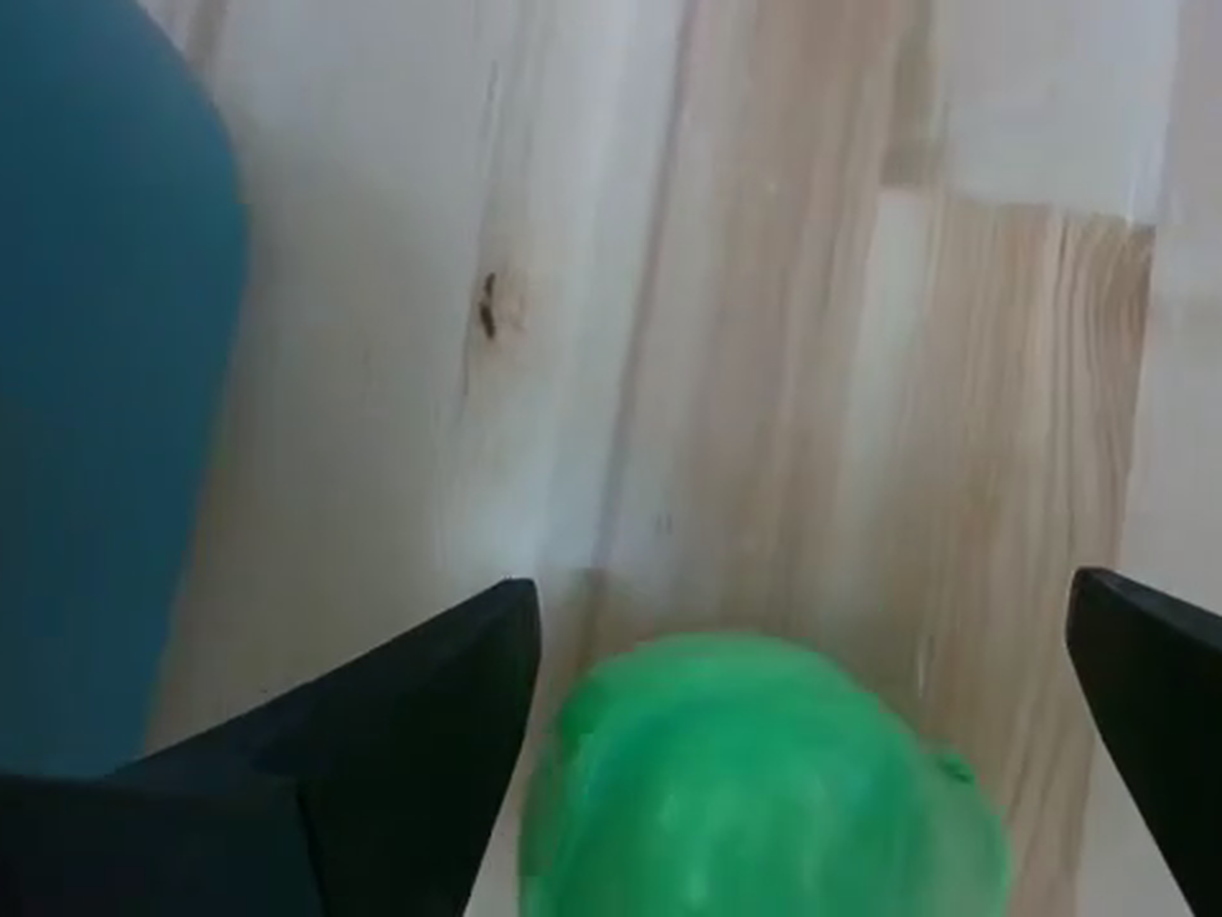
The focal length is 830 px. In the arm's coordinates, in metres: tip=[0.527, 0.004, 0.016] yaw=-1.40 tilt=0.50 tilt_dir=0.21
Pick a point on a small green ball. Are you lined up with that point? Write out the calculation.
Small green ball: at (754, 780)
Where the gripper would land: (793, 608)
Offset right in the image ≈ -0.007 m
Offset up in the image ≈ -0.020 m
Image right, in the arm's axes = (cos(yaw), sin(yaw)) = (cos(-1.40), sin(-1.40)) = (0.170, -0.985)
Image up, in the arm's axes = (-sin(yaw), cos(yaw)) = (0.985, 0.170)
Move = offset right · image right + offset up · image up = -0.007 · (0.170, -0.985) + (-0.020) · (0.985, 0.170) = (-0.021, 0.003) m
Target = tip + move = (0.527, 0.004) + (-0.021, 0.003) = (0.506, 0.007) m
Length of the move = √((-0.021)² + 0.003²) = 0.021 m
Lined up (within 0.02 m)? 0.021 ≥ 0.02, so no
